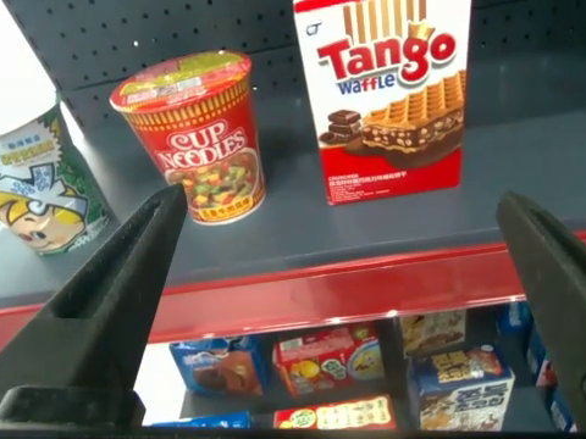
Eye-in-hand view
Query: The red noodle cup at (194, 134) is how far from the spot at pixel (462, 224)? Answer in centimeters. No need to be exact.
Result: 18 centimeters
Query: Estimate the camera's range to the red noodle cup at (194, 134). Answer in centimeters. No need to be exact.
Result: 25 centimeters
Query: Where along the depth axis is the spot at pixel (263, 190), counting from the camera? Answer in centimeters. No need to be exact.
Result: 32 centimeters
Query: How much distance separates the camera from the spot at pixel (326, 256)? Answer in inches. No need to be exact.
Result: 10 inches
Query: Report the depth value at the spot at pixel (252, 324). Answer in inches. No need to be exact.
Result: 11 inches
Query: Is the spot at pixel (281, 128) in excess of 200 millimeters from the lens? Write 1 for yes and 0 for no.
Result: 1
